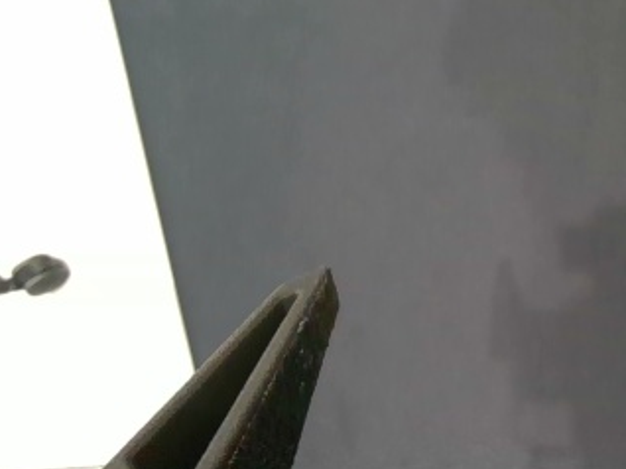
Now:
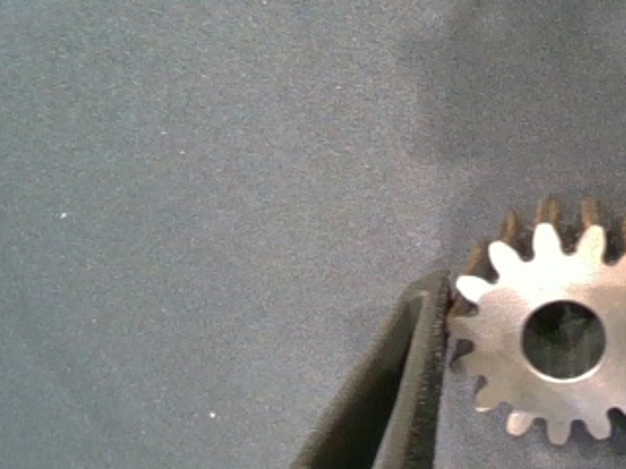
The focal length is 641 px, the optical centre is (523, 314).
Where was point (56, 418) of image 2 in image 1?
out of view
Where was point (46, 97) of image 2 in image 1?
out of view
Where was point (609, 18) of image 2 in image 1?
out of view
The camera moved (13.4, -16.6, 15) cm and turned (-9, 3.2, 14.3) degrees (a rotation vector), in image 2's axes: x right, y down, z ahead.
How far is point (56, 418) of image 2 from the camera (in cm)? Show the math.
In image 1: out of view, so can't triangulate
Depth ≈ 15.4 cm
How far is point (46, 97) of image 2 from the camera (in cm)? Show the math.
In image 1: out of view, so can't triangulate
Depth ≈ 12.7 cm
